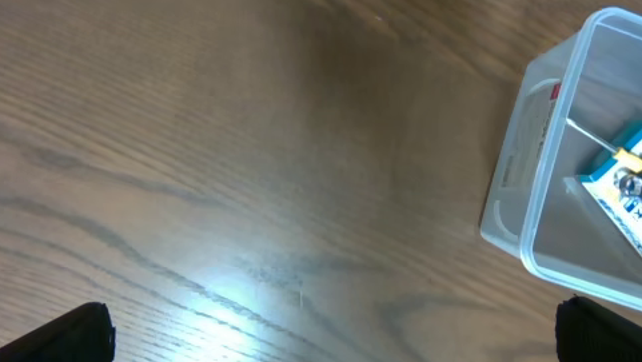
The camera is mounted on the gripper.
Verify: the container @ column 546, row 179 has smaller depth from the camera than the spot at column 477, row 71. True or false? -> True.
What's the camera depth reading for the spot at column 583, row 225? A rough figure will do. Reply in plain English. -> Relative to the camera, the spot at column 583, row 225 sits at a depth of 371 millimeters.
What depth does the camera see the package @ column 639, row 219 at? A rough figure will do. Reply in plain English. -> Relative to the camera, the package @ column 639, row 219 sits at a depth of 341 millimeters.
What's the range from the camera to the spot at column 402, row 31? A rough figure will do. Reply in plain English. -> The picture puts the spot at column 402, row 31 at a depth of 360 millimeters.
need distance the spot at column 477, row 71 to the container @ column 546, row 179
A rough figure will do. Reply in plain English. -> The estimated distance from the container @ column 546, row 179 to the spot at column 477, row 71 is 133 millimeters.
Please tell me the depth of the spot at column 42, row 75 as seen from the camera. A rough figure will do. Reply in plain English. -> Along the camera's viewing axis, the spot at column 42, row 75 is 343 millimeters out.
What's the camera's distance to the spot at column 91, row 263? A rough figure will do. Reply in plain English. -> From where the picture was taken, the spot at column 91, row 263 is about 348 millimeters away.
